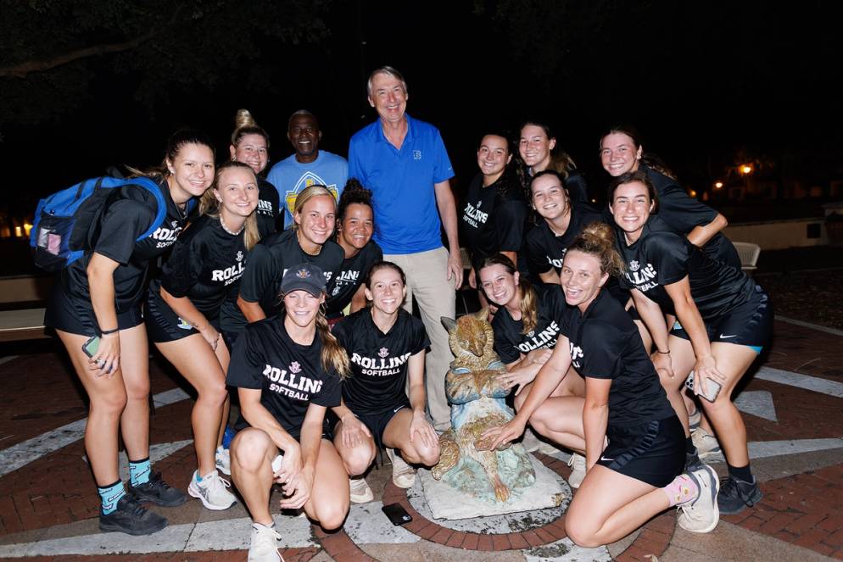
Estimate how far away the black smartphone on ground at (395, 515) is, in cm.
405.5
